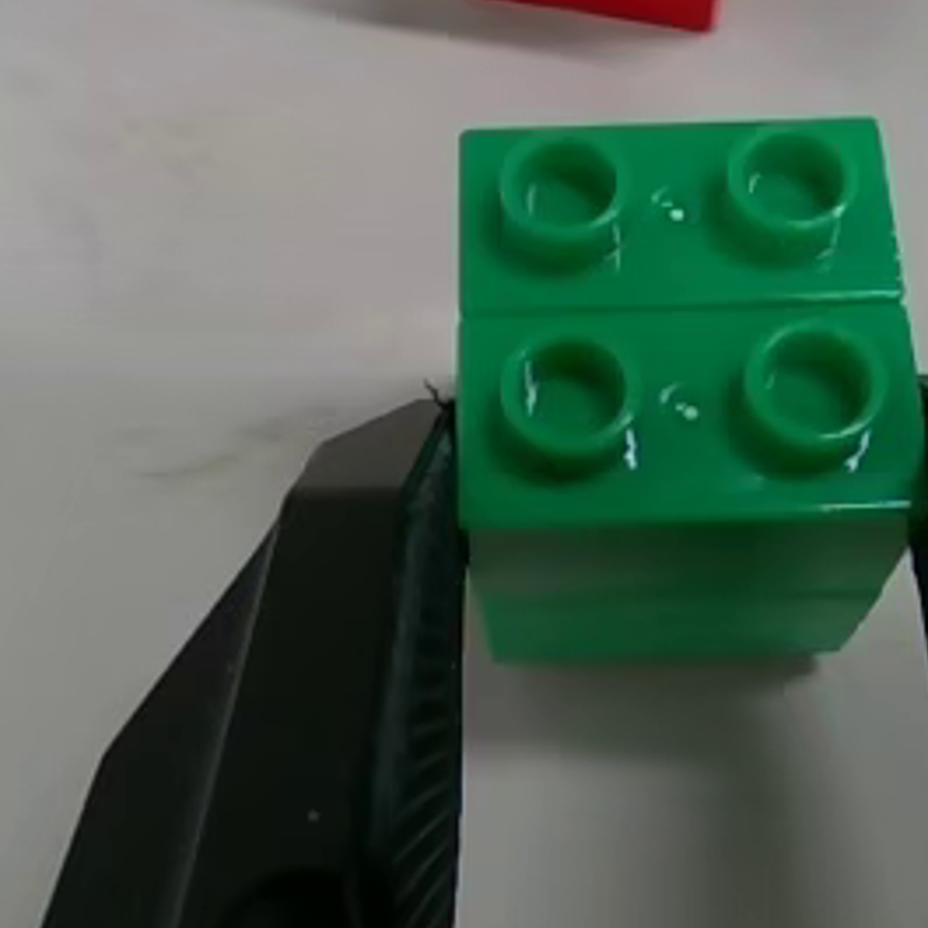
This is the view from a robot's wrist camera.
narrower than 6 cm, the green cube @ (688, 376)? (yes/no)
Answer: Yes
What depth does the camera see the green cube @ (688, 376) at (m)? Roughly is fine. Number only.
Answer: 0.09
